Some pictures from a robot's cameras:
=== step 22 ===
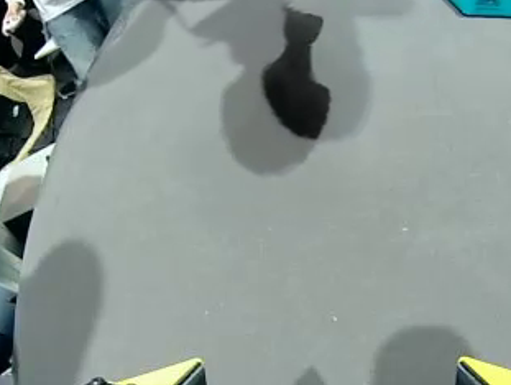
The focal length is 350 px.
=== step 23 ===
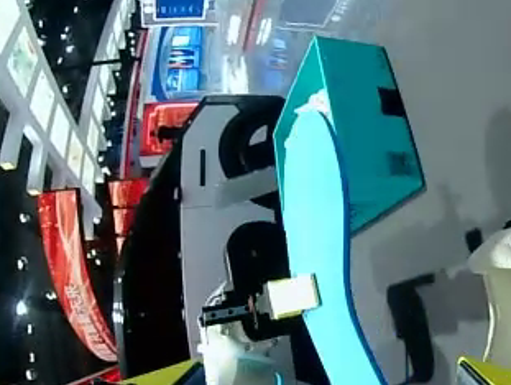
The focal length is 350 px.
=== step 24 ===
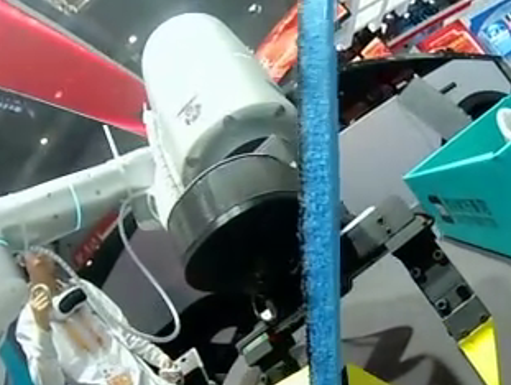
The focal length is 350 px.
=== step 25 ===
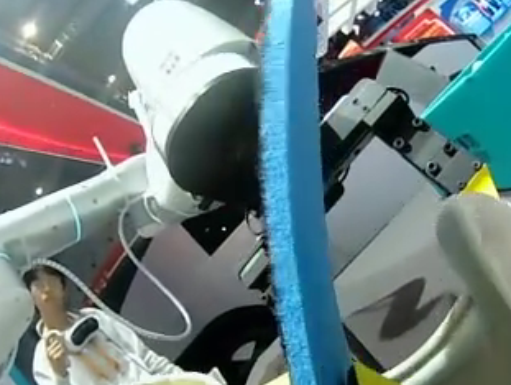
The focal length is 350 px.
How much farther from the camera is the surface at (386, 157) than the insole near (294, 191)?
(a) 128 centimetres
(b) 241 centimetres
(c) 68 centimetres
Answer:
b
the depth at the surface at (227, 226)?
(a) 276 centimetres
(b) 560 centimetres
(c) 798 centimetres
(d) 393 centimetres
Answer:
a
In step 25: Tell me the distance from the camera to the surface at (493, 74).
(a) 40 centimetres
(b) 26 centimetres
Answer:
b
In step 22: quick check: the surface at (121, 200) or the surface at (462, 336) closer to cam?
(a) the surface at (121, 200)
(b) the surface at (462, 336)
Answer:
b
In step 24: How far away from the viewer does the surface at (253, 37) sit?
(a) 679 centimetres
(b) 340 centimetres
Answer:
a
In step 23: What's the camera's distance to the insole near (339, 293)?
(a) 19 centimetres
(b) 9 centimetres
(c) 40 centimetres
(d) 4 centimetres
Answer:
a
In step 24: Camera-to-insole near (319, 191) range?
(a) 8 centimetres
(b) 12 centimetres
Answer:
a
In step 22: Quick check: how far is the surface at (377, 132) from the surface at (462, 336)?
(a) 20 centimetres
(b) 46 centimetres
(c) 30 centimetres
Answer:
a
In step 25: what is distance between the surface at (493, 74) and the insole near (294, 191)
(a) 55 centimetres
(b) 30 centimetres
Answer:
b
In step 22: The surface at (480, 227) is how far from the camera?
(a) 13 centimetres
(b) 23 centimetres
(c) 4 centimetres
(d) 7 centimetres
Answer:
b
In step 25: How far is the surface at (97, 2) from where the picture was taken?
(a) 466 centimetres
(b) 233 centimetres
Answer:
a
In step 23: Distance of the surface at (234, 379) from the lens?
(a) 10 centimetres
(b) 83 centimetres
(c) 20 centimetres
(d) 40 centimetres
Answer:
d
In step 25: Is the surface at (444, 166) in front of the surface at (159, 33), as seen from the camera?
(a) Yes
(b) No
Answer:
a
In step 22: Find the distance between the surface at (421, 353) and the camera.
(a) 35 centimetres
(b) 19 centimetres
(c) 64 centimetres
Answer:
b
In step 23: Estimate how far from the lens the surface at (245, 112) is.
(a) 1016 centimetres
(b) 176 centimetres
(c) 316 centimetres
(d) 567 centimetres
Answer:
c
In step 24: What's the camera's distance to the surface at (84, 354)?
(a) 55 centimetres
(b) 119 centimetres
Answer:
b
